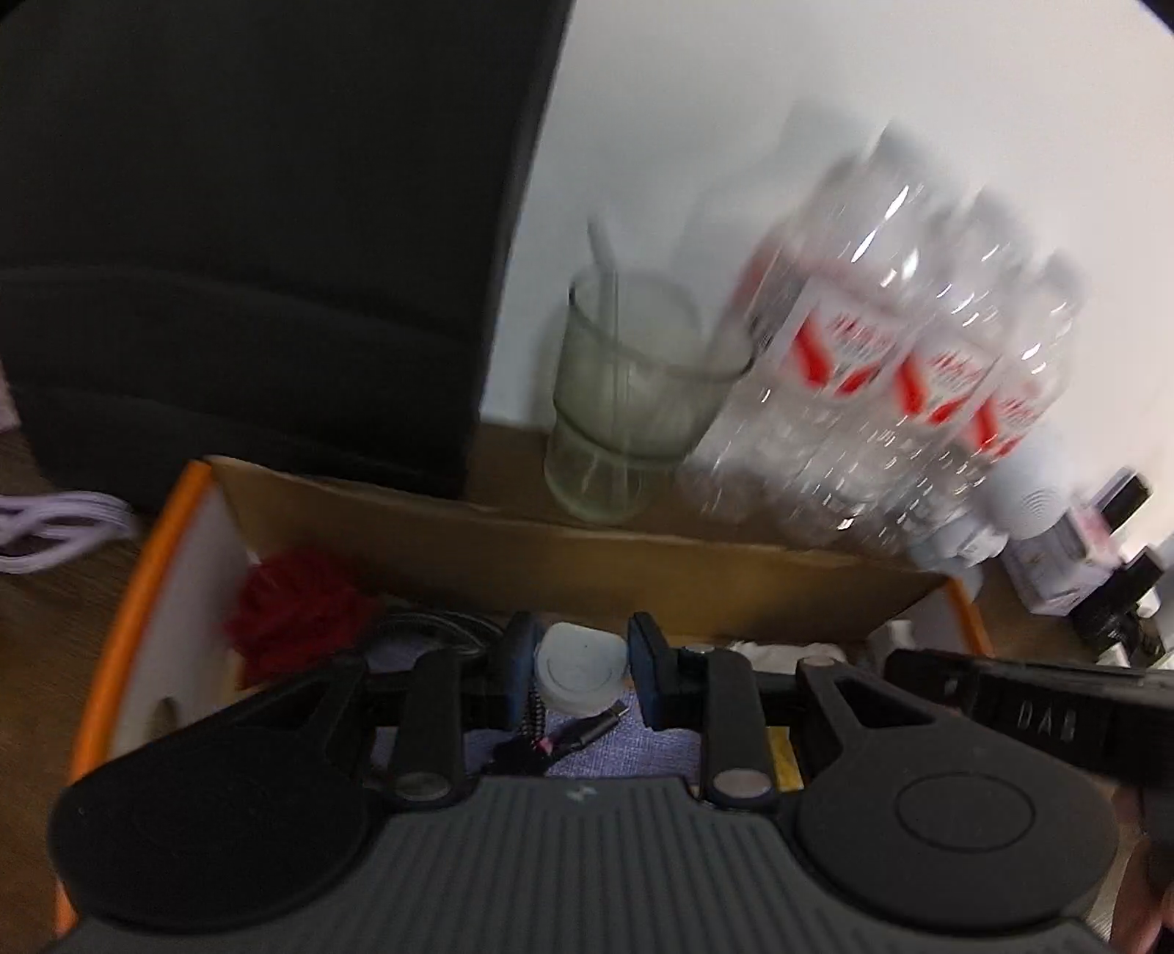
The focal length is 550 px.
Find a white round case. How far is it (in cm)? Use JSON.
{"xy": [580, 672], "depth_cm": 12.9}
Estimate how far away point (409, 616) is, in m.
0.199
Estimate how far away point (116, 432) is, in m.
0.180
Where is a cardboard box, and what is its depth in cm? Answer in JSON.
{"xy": [558, 558], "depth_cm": 20.4}
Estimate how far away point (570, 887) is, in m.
0.043
